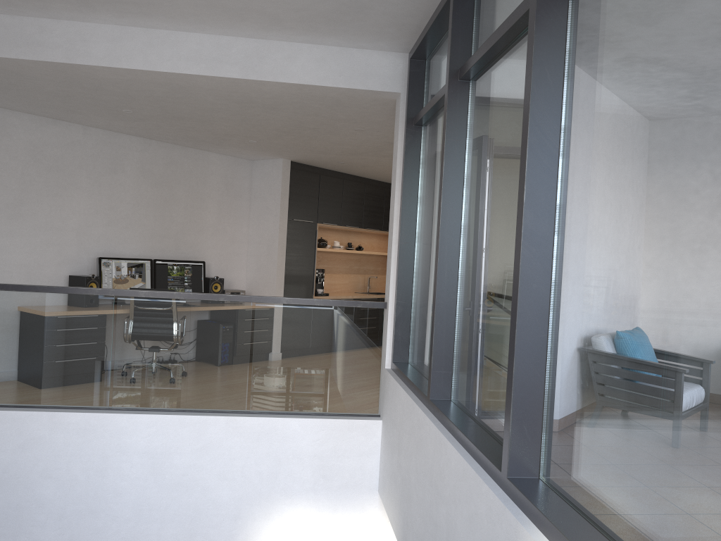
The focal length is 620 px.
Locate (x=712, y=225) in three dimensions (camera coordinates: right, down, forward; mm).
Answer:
(808, -103, 1432)

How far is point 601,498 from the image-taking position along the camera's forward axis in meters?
1.85

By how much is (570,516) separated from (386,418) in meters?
2.72

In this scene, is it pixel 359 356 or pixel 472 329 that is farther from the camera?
pixel 359 356

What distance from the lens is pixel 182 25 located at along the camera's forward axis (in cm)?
442

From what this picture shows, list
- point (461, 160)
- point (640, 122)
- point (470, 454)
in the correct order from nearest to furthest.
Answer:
1. point (640, 122)
2. point (470, 454)
3. point (461, 160)

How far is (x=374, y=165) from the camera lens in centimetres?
850

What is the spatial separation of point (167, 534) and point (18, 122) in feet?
14.0

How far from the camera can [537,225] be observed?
7.43 feet

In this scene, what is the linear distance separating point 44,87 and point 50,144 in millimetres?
1439

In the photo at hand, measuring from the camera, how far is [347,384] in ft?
15.9

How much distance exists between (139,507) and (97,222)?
352 cm

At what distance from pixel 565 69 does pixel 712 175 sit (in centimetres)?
96

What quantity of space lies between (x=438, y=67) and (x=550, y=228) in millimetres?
2373

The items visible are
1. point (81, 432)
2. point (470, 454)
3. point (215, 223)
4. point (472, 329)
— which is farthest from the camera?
point (215, 223)

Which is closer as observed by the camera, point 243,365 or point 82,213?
point 243,365

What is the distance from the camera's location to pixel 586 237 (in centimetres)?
204

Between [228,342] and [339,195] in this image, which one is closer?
[228,342]

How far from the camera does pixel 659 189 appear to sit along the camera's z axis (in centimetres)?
165

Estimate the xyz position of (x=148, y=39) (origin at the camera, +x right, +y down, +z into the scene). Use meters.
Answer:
(-1.53, -1.67, 4.51)

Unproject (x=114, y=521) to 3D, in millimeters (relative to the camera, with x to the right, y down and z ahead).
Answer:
(-1800, 1836, 4568)

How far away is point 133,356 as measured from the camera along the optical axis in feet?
15.3

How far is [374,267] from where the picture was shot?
11.0 m
